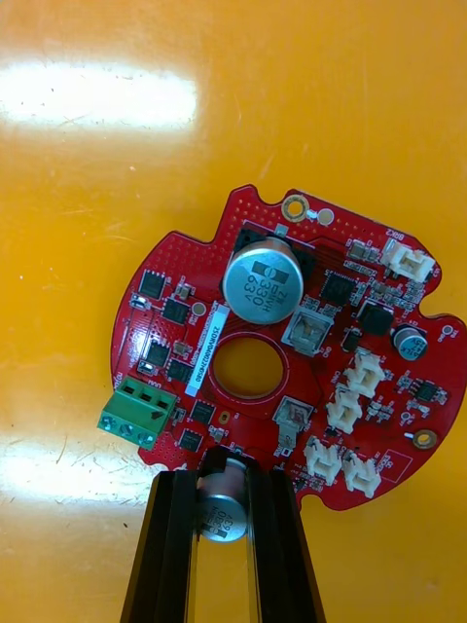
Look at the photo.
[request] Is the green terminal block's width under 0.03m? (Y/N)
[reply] Y
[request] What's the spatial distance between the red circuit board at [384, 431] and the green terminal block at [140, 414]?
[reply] 0.067m
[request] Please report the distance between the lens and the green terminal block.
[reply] 0.099m
